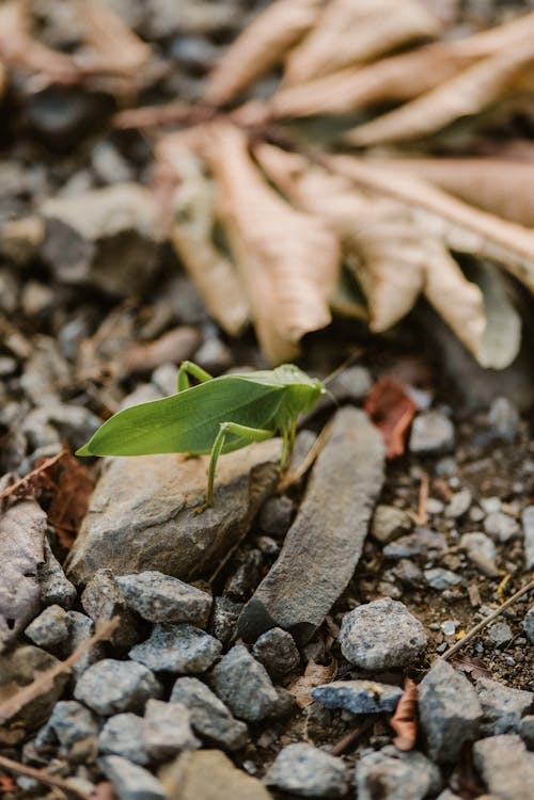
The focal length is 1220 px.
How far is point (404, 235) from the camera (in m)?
0.271
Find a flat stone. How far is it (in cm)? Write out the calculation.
Position in the image: (322, 532)
Endpoints: (255, 639), (371, 424)
Size in the image = sqrt((371 - 255)**2 + (639 - 424)**2) = 244 px
True size ~ 4.9 cm
Depth = focal length * true size / size in the image = 1220 * 4.9 / 244 = 24.5 cm
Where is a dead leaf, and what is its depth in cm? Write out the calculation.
Position in the image: (391, 413)
Endpoints: (385, 377), (398, 454)
Size in the image = sqrt((398 - 385)**2 + (454 - 377)**2) = 78 px
True size ~ 1.8 cm
Depth = focal length * true size / size in the image = 1220 * 1.8 / 78 = 28.2 cm
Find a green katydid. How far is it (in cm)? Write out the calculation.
Position in the image: (213, 415)
Endpoints: (76, 453), (324, 392)
Size in the image = sqrt((324 - 76)**2 + (453 - 392)**2) = 255 px
True size ~ 5.1 cm
Depth = focal length * true size / size in the image = 1220 * 5.1 / 255 = 24.4 cm
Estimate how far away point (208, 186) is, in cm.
30.3
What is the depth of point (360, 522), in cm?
24.7
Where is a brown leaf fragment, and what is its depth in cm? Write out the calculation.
Position in the image: (272, 248)
Endpoints: (221, 124), (304, 333)
Size in the image = sqrt((304 - 221)**2 + (333 - 124)**2) = 225 px
True size ~ 5.0 cm
Depth = focal length * true size / size in the image = 1220 * 5.0 / 225 = 27.1 cm
